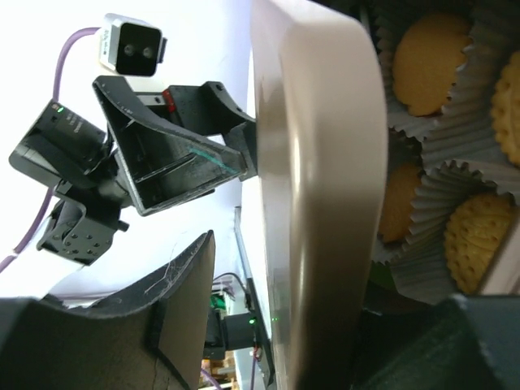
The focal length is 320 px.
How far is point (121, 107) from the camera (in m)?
0.208
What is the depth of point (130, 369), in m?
0.058
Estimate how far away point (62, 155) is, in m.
0.279
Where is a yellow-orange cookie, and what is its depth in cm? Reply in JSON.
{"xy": [477, 227], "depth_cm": 11.2}
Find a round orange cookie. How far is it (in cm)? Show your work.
Pixel: (403, 180)
Endpoints: (390, 241), (408, 163)
Size in the image = √((408 - 390)² + (241 - 163)²) = 80 px
Physical size ≈ 3.9 cm
Depth = focal length · physical size / size in the image = 320 · 3.9 / 80 = 15.6 cm
